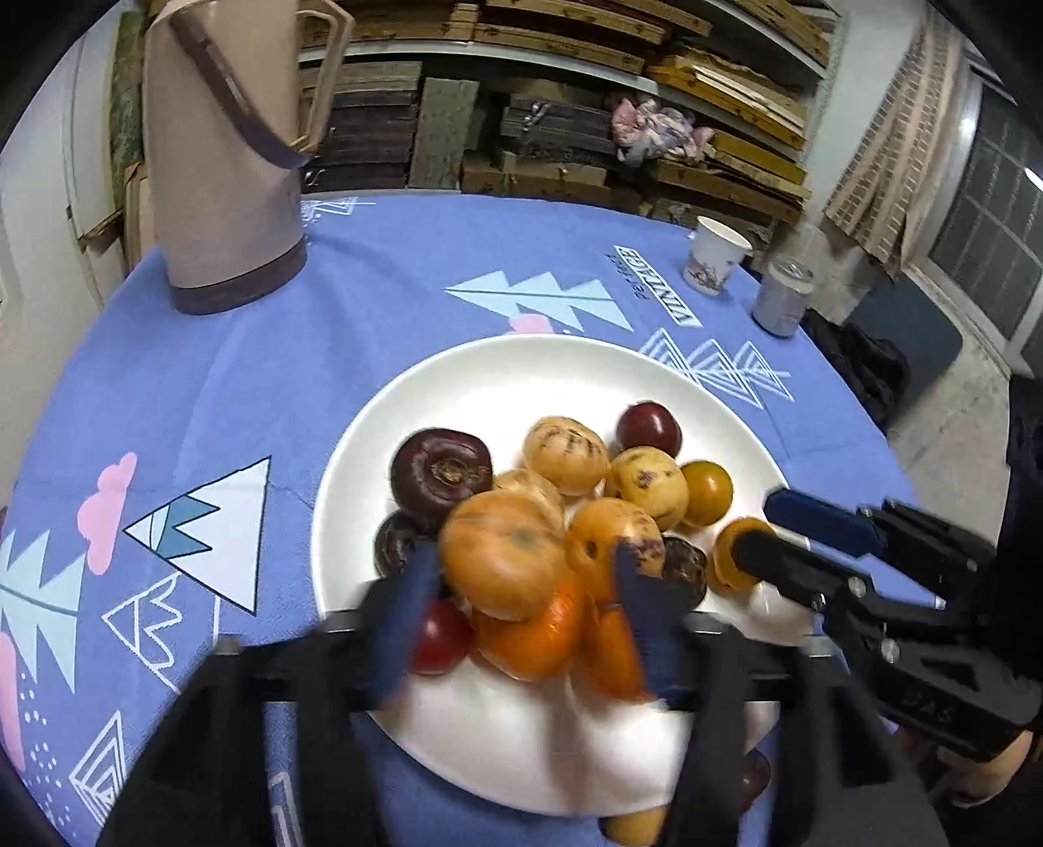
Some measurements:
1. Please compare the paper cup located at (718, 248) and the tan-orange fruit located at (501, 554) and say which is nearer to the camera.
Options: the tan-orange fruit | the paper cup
the tan-orange fruit
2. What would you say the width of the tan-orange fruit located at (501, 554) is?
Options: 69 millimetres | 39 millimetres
39 millimetres
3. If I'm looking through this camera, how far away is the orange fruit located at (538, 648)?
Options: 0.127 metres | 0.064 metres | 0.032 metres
0.127 metres
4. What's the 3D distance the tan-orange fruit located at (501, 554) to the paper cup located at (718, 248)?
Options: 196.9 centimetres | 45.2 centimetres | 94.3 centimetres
45.2 centimetres
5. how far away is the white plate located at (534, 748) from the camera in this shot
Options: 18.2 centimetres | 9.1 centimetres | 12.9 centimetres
12.9 centimetres
